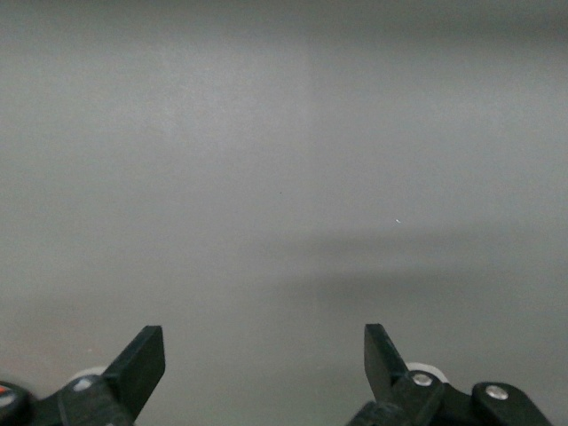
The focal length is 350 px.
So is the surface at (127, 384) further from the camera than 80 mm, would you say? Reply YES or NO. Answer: YES
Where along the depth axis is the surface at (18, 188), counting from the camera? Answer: about 517 mm
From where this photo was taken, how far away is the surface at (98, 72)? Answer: about 495 mm
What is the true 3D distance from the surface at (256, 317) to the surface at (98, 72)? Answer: about 442 mm
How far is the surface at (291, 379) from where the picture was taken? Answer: about 584 mm
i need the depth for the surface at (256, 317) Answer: about 564 mm
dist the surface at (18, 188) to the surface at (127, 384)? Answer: about 542 mm
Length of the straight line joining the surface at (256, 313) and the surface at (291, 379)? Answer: about 134 mm
